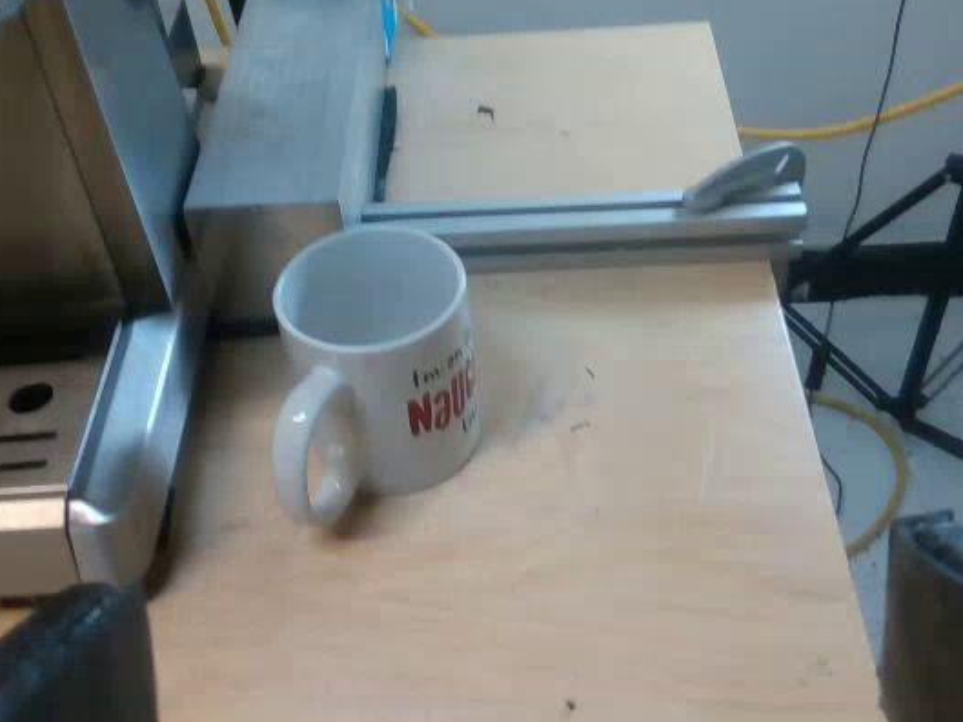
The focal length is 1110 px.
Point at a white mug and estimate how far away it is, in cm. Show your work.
Position in the image: (372, 313)
Edge pixels: (376, 226), (376, 491)
Apparent size = 491 − 226 = 265 px
Real size ≈ 11.8 cm
Depth = focal length × real size / apparent size = 1110 × 11.8 / 265 = 49.4 cm
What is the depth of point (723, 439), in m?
0.516
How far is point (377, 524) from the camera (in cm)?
49.2
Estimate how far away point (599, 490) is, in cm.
49.8
